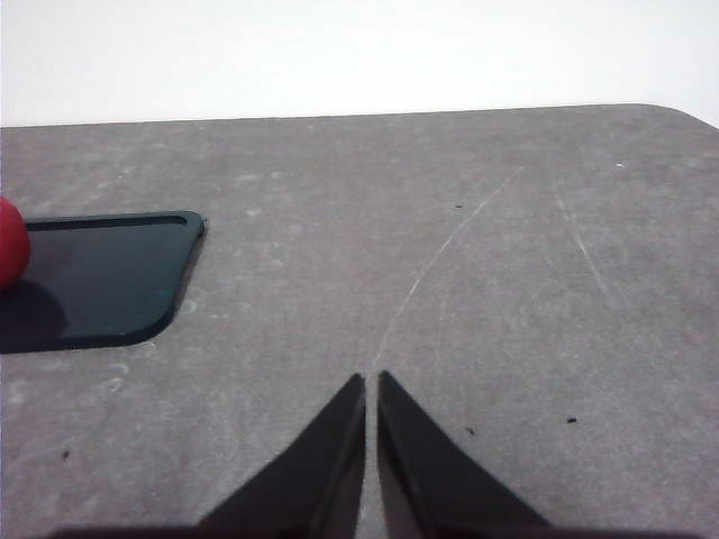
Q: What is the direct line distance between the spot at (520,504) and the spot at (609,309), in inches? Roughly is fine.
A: Around 12 in, point to point.
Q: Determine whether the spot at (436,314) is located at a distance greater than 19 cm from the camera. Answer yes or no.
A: yes
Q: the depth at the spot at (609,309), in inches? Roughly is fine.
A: Maybe 13 in.
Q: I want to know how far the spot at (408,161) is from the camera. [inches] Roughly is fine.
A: 22 in or so.
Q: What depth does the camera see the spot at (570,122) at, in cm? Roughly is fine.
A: It's 67 cm away.
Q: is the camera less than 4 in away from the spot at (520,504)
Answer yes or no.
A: yes
